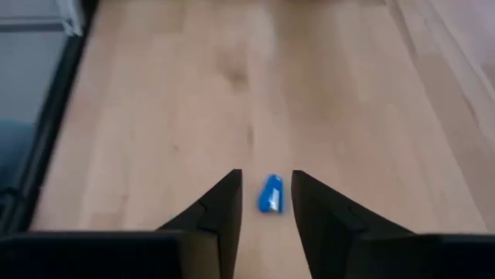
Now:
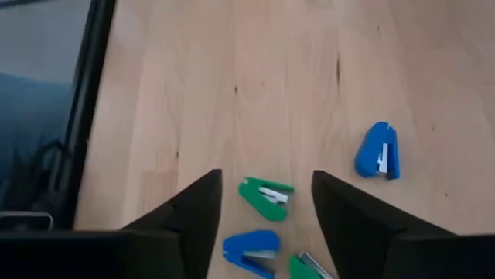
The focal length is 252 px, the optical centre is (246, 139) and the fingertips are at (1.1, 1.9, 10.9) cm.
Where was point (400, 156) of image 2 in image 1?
[285, 198]
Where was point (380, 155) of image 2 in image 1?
[271, 197]
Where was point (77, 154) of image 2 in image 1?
[30, 200]
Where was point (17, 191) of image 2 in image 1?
out of view
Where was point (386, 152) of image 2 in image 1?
[277, 195]
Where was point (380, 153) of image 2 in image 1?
[271, 195]
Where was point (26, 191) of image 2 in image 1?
out of view
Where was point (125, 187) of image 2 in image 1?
[76, 227]
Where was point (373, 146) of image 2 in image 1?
[268, 191]
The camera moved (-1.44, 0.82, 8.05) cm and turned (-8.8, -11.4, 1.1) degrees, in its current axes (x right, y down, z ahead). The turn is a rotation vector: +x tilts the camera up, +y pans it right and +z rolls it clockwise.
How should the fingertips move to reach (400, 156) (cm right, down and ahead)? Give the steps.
Match in image 1: (285, 198)
Lens distortion: small
Without the rotation = (285, 198) rotated by (8.8, 11.4, -1.1) degrees = (338, 159)
Shift in x = 338 - 400 = -62 px
Pixels from centre = 338 - 246 = 92 px
Depth = (focal length * move right - pixels from centre * move ahead) / shift = (252 * (-1.44) - 92 * 8.05) / (-62) = (-362.88 - 740.6) / (-62) = -1103.48 / (-62) = 17.8 cm
Right of the camera = (x - centre x) * depth / focal length = (400 - 246) * 17.8 / 252 = 10.9 cm
Down from the camera = (y - centre y) * depth / focal length = (156 - 139) * 17.8 / 252 = 1.2 cm
From the fingertips = (right, down, depth) - fingertips = (10.9, 1.2, 17.8) - (1.1, 1.9, 10.9) = (9.8, -0.7, 6.9) cm
Between the fingers? no
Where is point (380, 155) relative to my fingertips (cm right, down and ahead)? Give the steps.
Match in image 1: (271, 197)
Lens distortion: small
Without the rotation = (271, 197) rotated by (8.8, 11.4, -1.1) degrees = (323, 158)
Shift in x = 323 - 380 = -57 px
Pixels from centre = 323 - 246 = 77 px
Depth = (focal length * move right - pixels from centre * move ahead) / shift = (252 * (-1.44) - 77 * 8.05) / (-57) = (-362.88 - 619.85) / (-57) = -982.73 / (-57) = 17.2 cm
Right of the camera = (x - centre x) * depth / focal length = (380 - 246) * 17.2 / 252 = 9.1 cm
Down from the camera = (y - centre y) * depth / focal length = (155 - 139) * 17.2 / 252 = 1.1 cm
From the fingertips = (right, down, depth) - fingertips = (9.1, 1.1, 17.2) - (1.1, 1.9, 10.9) = (8.0, -0.8, 6.3) cm
Between the fingers? no
